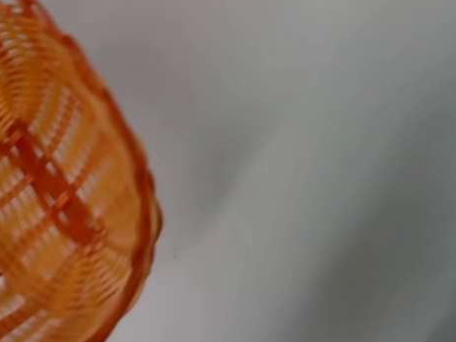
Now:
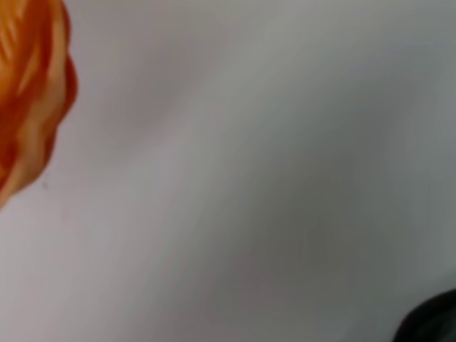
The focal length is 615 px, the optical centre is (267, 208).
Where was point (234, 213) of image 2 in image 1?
[319, 259]
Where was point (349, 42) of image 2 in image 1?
[388, 111]
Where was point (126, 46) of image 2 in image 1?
[218, 144]
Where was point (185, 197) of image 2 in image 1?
[279, 252]
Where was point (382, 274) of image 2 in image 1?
[445, 292]
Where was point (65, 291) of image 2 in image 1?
[201, 336]
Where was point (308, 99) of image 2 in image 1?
[363, 161]
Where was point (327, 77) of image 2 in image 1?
[375, 141]
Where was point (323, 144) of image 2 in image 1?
[380, 195]
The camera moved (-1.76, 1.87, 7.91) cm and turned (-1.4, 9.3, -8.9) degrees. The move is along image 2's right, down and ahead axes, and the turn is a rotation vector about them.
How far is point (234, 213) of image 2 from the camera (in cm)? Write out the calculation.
Match in image 1: (319, 259)
Lens distortion: small
Corrected for the turn = (319, 259) rotated by (1.4, -9.3, 8.9) degrees = (212, 244)
Parallax in y = 244 − 213 = 31 px
Pixels from centre = 244 − 208 = 36 px
Depth = (focal length × move down − pixels from centre × move ahead) ÷ parallax = (615 × 1.87 − 36 × 7.91) ÷ 31 = (1150.05 − 284.76) ÷ 31 = 865.29 ÷ 31 = 27.9 cm
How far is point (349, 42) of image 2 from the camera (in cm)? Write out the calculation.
Match in image 1: (388, 111)
Lens distortion: small
Corrected for the turn = (388, 111) rotated by (1.4, -9.3, 8.9) degrees = (302, 110)
Parallax in y = 110 − 42 = 68 px
Pixels from centre = 110 − 208 = -98 px
Depth = (focal length × move down − pixels from centre × move ahead) ÷ parallax = (615 × 1.87 − (-98) × 7.91) ÷ 68 = (1150.05 − (-775.18)) ÷ 68 = 1925.23 ÷ 68 = 28.3 cm
